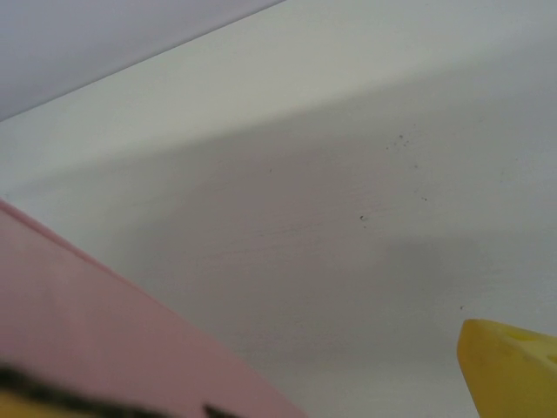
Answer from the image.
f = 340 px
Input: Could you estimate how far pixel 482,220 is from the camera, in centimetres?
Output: Approximately 21 centimetres.
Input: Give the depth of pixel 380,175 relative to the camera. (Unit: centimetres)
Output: Around 25 centimetres.
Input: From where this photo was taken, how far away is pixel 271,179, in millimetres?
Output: 289 millimetres.
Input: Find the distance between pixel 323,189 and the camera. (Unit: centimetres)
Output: It's roughly 26 centimetres from the lens.
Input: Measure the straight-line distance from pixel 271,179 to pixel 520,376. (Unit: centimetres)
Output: Looks like 23 centimetres.
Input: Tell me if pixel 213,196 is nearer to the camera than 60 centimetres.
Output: Yes.
